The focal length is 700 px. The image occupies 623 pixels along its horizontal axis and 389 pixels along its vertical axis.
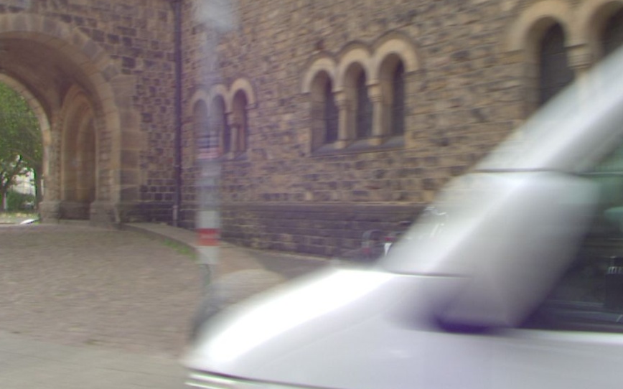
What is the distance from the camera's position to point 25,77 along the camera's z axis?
22.7 meters

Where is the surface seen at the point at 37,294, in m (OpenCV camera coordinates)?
(-3.79, 1.33, 9.73)

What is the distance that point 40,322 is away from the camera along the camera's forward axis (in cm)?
823

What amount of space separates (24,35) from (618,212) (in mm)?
18497

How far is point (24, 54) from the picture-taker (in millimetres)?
20368

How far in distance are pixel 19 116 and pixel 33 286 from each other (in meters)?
58.4

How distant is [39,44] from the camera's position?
19.3 meters

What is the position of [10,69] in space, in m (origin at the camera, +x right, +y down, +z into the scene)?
(-9.63, -3.85, 22.48)

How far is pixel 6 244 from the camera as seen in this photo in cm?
1474

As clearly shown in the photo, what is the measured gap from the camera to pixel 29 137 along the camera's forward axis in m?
73.0

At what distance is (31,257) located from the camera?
13.2 meters

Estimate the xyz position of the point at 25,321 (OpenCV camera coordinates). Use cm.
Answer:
(-340, 144, 836)

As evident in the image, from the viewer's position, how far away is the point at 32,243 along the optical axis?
1501 cm

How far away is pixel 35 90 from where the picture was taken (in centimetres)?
2305

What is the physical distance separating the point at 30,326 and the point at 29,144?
75.9 m

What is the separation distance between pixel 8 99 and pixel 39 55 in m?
50.3
